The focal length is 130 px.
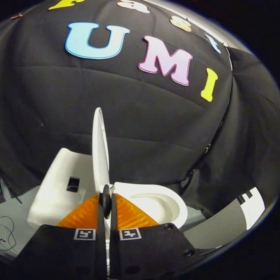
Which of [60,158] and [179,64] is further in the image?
[179,64]

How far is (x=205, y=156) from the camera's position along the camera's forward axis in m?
1.166

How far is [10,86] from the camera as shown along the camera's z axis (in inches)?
13.24

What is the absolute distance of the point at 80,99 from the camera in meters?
0.553

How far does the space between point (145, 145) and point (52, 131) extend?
0.585 metres

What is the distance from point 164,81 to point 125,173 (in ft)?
2.515

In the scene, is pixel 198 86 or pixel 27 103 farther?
pixel 198 86

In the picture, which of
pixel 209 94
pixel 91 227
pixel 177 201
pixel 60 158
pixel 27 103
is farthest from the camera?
pixel 209 94

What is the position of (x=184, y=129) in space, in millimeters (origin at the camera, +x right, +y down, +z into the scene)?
(331, -91, 908)

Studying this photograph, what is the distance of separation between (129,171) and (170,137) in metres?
0.414

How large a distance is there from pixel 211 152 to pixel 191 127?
0.427 metres

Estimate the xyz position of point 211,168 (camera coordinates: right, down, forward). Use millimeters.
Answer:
(729, 299, 1089)

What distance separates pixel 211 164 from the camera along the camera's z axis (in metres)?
1.100

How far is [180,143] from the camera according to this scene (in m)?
0.960

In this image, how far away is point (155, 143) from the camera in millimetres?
870

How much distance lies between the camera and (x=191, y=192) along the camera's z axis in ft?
3.936

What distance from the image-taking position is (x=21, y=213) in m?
0.474

